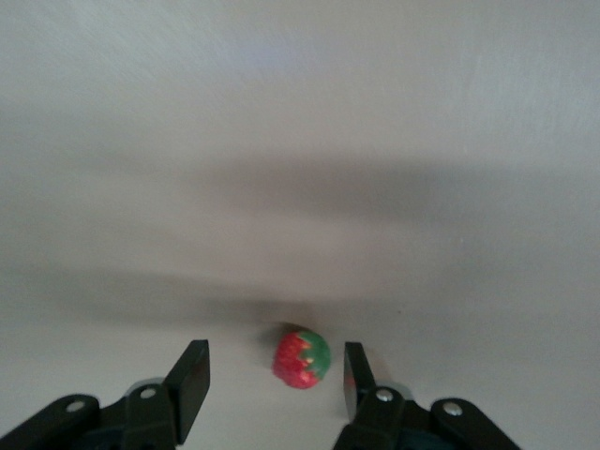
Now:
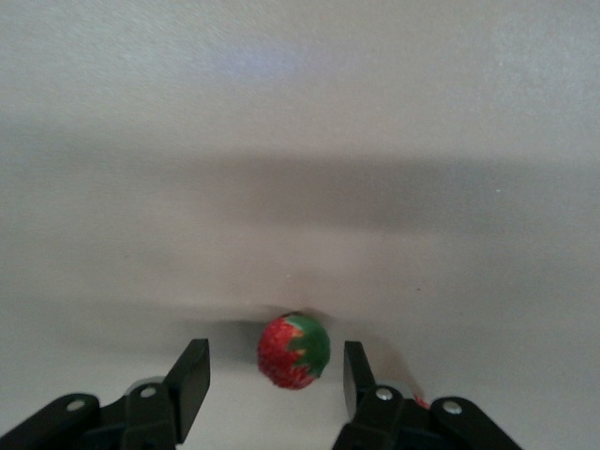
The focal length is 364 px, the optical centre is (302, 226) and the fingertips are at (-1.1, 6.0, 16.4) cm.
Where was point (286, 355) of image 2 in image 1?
[299, 362]
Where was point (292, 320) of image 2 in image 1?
[301, 334]
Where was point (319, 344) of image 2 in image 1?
[324, 351]
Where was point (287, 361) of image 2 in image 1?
[298, 367]
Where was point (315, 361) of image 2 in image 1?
[320, 365]
